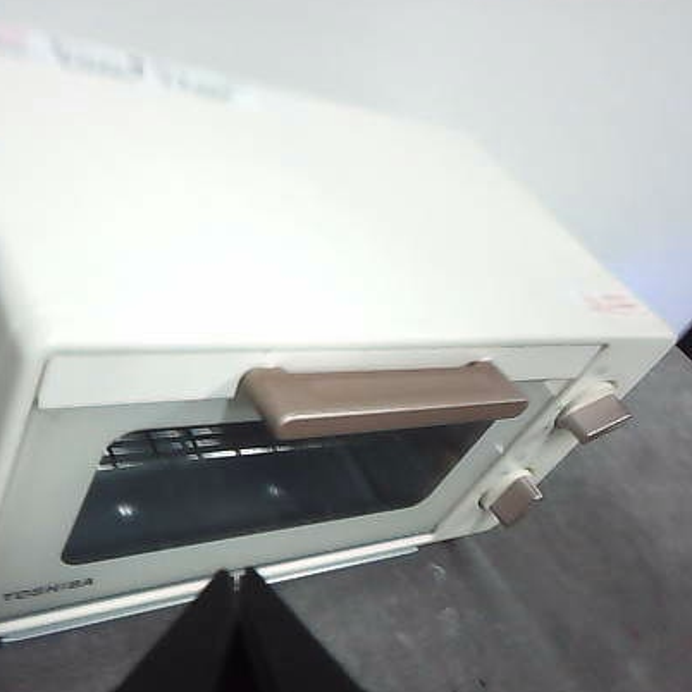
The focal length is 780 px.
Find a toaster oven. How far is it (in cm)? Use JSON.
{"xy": [200, 322], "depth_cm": 26.3}
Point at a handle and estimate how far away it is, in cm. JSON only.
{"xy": [303, 405], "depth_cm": 27.6}
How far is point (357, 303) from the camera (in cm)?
31.2
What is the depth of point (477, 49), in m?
0.750
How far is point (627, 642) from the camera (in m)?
0.553
